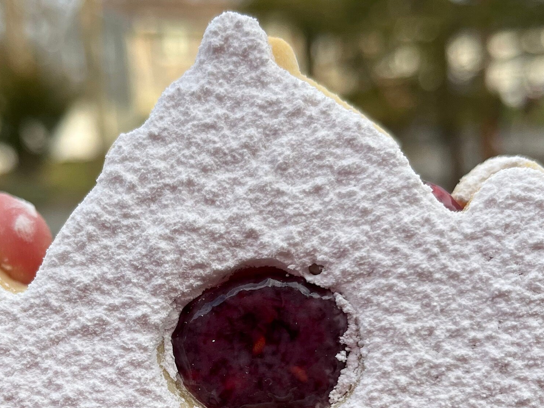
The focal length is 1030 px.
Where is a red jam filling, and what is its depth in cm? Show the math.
Location: (260, 345)
Edge pixels: (175, 356), (347, 328)
Apparent size = sqrt((347 - 175)^2 + (356 - 328)^2) = 174 px
True size: about 2.2 cm
Depth = focal length * true size / apparent size = 1030 * 2.2 / 174 = 13.0 cm
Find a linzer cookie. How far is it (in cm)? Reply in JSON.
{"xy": [274, 352], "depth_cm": 12.8}
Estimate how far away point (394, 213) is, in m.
0.12
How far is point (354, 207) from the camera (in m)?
0.12
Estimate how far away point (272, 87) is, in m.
0.12
